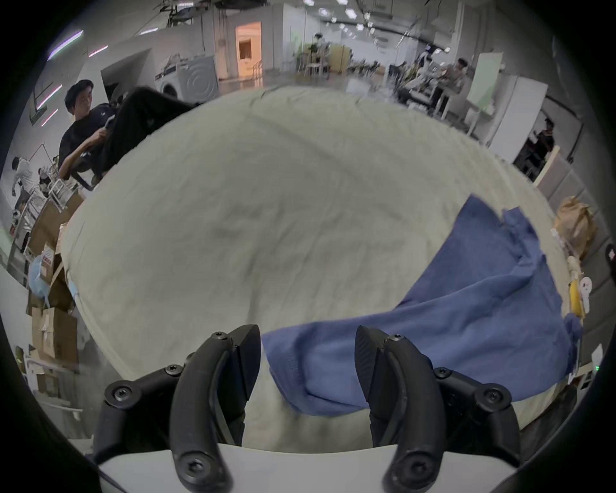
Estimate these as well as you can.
From the lens, point 299,164 is about 264 millimeters away.
Point 354,391 sits 108 millimeters from the camera.
The camera's distance to point 203,319 comes out to 139 millimeters.
